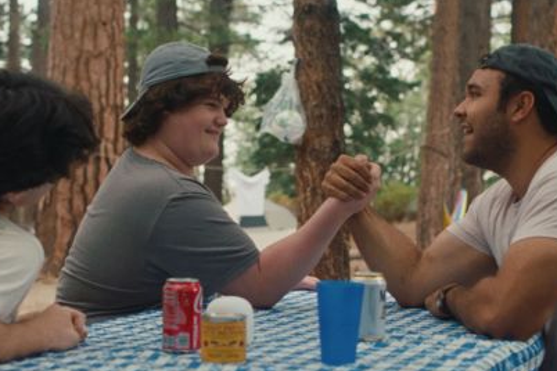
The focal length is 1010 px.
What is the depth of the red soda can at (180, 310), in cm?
209.6
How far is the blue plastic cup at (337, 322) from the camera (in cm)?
198.3
